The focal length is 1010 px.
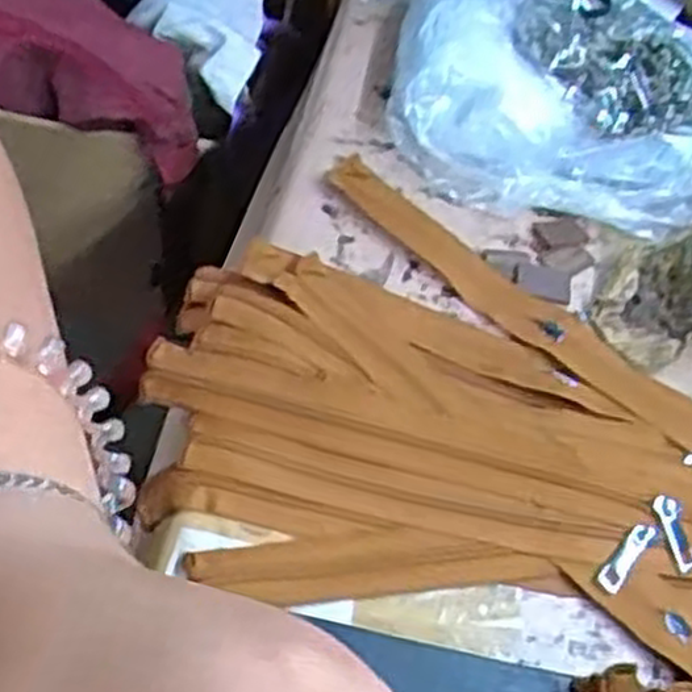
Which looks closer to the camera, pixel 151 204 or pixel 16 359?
pixel 16 359

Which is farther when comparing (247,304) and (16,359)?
(247,304)

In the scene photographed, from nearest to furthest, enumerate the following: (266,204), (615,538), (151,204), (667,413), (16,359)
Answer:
1. (16,359)
2. (615,538)
3. (667,413)
4. (266,204)
5. (151,204)

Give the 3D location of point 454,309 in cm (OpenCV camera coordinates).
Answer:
(5.6, -1.9, 52.4)

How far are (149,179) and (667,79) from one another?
351 mm

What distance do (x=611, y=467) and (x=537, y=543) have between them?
53 millimetres

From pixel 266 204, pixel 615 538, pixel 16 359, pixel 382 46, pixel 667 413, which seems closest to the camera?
pixel 16 359

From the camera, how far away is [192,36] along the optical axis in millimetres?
701

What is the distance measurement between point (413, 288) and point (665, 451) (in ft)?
0.484

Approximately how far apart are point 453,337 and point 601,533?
0.121 m

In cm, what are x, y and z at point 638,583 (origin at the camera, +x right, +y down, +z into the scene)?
(12.7, 10.3, 44.1)

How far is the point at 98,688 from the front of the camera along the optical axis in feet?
0.421

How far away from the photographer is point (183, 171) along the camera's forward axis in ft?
2.296

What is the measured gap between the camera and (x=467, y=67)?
0.563m

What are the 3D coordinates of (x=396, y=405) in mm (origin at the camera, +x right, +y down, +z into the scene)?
(23, 27, 462)

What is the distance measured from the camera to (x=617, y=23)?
0.593 m

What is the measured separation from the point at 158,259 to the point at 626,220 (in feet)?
1.160

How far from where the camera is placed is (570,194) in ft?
1.873

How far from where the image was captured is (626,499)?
460 mm

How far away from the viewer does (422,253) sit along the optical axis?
1.759 ft

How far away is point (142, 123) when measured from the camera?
66.7 cm

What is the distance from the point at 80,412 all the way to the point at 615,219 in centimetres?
41.8

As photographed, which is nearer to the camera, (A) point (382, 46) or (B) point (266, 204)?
(B) point (266, 204)
